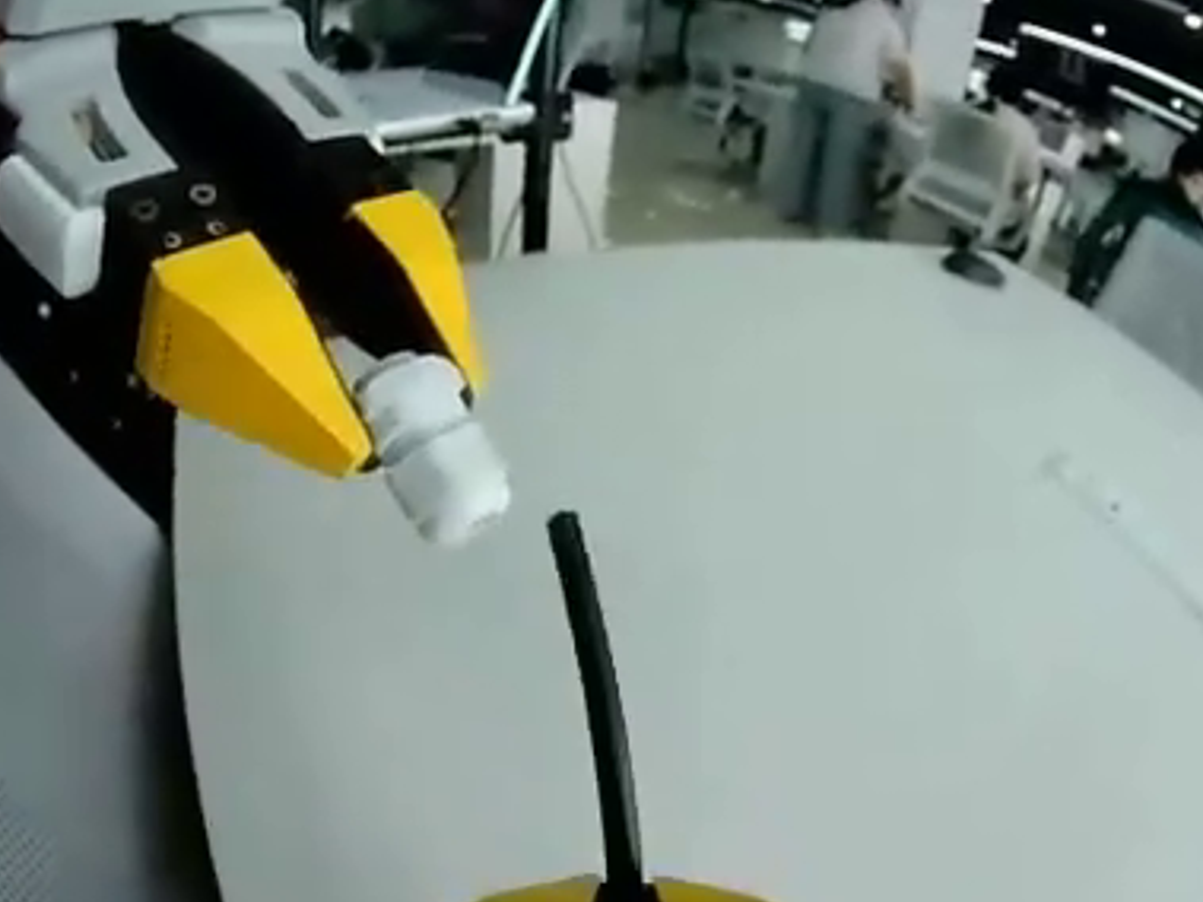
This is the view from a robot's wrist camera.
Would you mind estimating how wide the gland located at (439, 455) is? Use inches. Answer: about 0.7 in
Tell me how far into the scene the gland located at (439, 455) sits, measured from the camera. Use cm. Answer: about 10.8 cm
